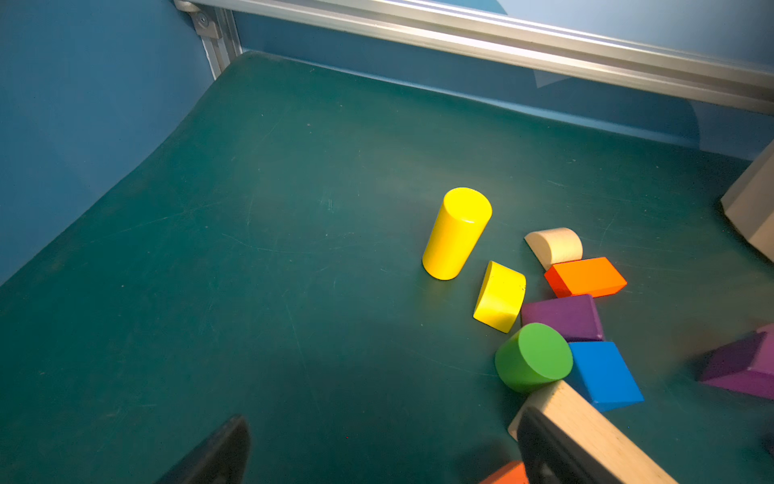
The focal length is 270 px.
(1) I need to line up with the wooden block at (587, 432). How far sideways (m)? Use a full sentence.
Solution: Relative to the jaws, the side-to-side position of the wooden block at (587, 432) is 0.097 m right.
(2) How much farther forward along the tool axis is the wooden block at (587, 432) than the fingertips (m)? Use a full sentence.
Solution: In the pointing direction, the distance still to close between the jaws and the wooden block at (587, 432) is 0.018 m.
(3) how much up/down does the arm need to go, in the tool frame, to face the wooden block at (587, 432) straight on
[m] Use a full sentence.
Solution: For the arm to point straight at the wooden block at (587, 432), its up/down shift in the gripper's own frame is 0.036 m down.
